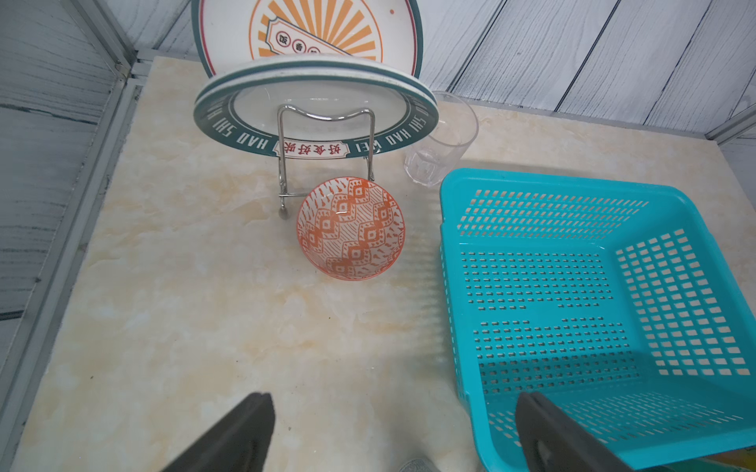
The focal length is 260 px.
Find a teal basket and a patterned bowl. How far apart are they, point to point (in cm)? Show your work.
Teal basket: pixel (599, 312), depth ≈ 37.2 cm
Patterned bowl: pixel (350, 220), depth ≈ 33.1 cm
Offset in the image plane ≈ 36.3 cm
Depth offset = 37.2 - 33.1 = 4.1 cm
Straight-line distance = √(offset in the image plane² + depth offset²) = √(36.3² + 4.1²) = 36.5 cm
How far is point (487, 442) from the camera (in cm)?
19.4
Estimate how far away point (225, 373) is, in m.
0.262
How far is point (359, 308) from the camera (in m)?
0.310
